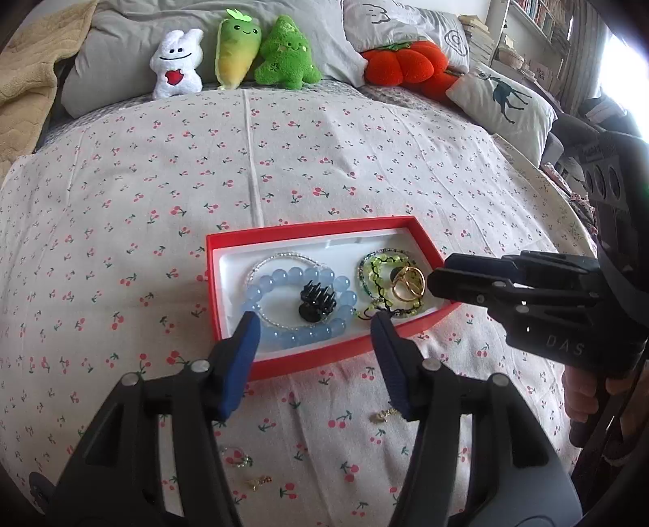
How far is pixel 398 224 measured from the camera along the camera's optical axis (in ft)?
0.705

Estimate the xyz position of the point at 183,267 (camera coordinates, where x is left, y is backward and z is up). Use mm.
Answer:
(114, -198, -10)

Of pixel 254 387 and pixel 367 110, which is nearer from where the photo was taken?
pixel 254 387

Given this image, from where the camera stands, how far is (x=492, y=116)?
0.556 meters

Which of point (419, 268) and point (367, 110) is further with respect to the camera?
point (367, 110)

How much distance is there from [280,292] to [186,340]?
8.2cm

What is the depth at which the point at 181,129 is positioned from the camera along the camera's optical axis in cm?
29.4

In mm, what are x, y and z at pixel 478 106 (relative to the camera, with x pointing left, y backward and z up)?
(-536, -570, 485)

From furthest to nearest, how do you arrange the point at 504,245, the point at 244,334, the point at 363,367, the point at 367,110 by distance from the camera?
the point at 367,110 > the point at 504,245 > the point at 363,367 > the point at 244,334

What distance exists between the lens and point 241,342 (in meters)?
0.089

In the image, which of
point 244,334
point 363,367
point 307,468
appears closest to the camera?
point 244,334

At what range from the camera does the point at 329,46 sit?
506 mm

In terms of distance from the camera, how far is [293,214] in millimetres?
255

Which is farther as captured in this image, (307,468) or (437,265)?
(437,265)

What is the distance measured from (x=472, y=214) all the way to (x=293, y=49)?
50.2 cm

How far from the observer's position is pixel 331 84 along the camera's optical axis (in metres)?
0.586

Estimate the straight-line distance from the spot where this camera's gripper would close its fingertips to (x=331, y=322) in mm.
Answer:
29

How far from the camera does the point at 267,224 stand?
24.1 cm

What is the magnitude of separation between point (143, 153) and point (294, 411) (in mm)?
354

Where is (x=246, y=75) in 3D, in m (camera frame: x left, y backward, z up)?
(0.157, -0.457, 0.421)

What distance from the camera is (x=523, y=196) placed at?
40.3cm

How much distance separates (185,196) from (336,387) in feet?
0.782

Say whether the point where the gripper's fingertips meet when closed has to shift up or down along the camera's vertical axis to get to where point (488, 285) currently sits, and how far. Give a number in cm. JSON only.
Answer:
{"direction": "up", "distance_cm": 1.8}

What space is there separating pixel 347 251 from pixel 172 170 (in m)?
0.244

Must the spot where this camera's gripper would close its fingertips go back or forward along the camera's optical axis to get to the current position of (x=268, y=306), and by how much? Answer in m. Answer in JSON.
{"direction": "forward", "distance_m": 0.030}

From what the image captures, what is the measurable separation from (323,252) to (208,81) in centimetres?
52.1

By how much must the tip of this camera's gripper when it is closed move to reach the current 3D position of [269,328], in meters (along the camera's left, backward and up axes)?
(0.027, -0.015, -0.009)
